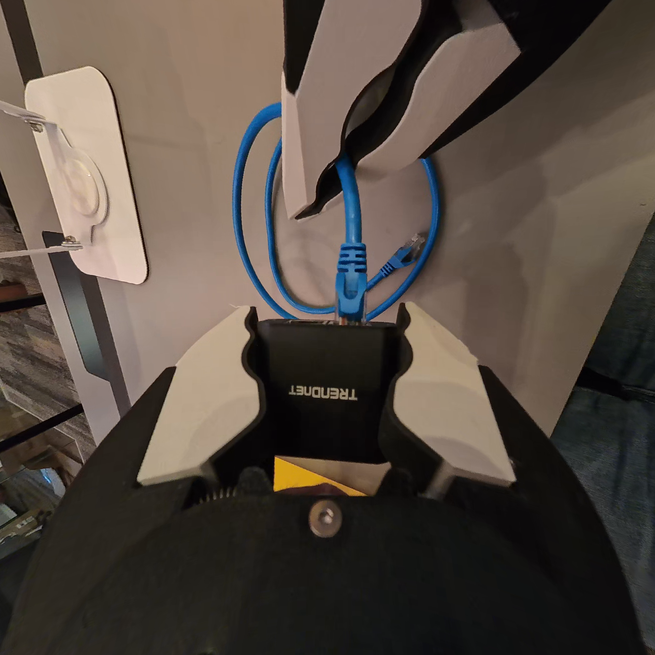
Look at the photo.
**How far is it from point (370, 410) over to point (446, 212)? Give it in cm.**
Straight line: 16.6 centimetres.

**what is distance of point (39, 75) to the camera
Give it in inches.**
It's about 12.6 inches away.

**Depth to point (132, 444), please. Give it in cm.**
6.5 centimetres from the camera.

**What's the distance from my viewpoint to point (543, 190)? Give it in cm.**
Point (543, 190) sits about 17.3 centimetres away.

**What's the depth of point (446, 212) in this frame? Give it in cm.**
That's 19.9 centimetres.

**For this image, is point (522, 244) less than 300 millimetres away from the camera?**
Yep

